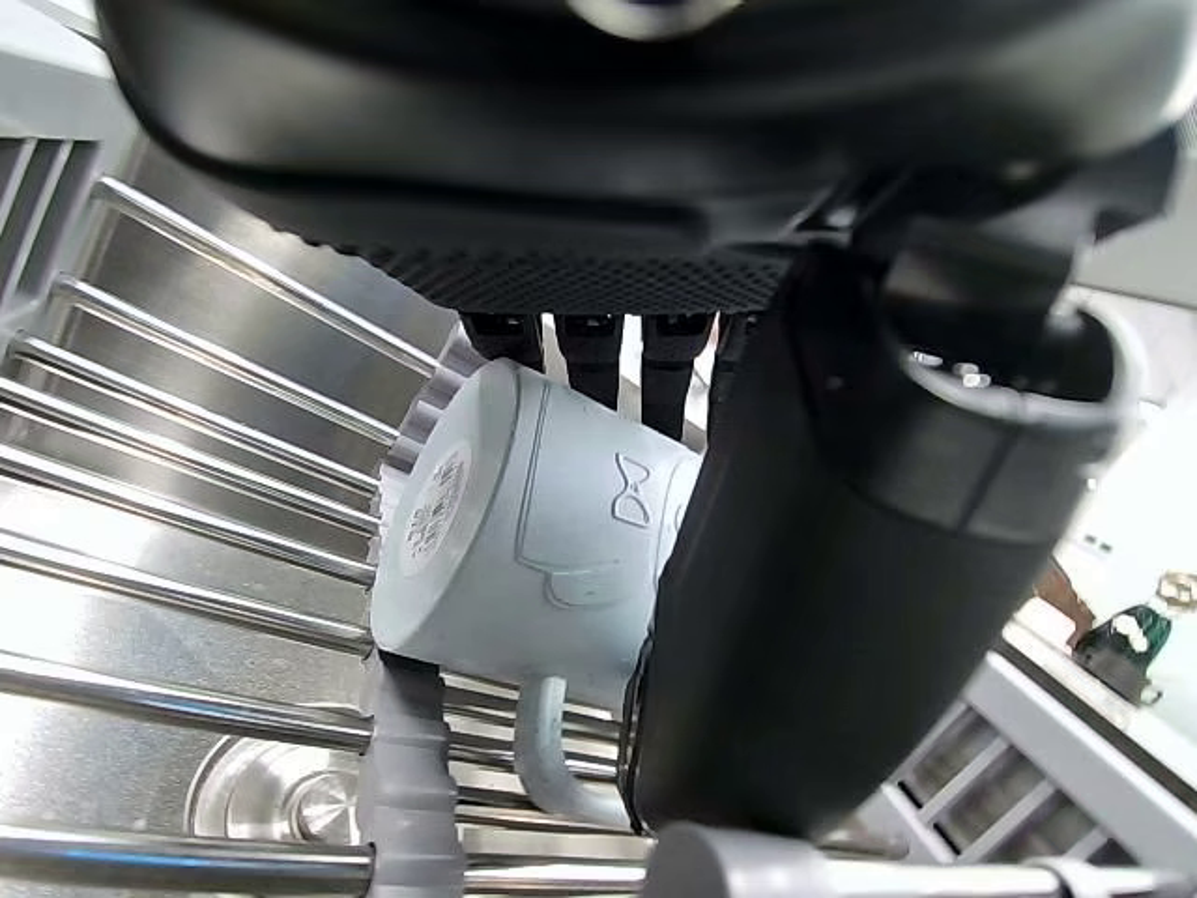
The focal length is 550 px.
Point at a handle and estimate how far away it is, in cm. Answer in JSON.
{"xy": [552, 758], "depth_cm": 10.0}
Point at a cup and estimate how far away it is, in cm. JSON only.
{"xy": [526, 534], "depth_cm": 9.1}
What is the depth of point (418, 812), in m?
0.094
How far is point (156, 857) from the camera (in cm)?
8.6
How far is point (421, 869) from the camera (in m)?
0.089
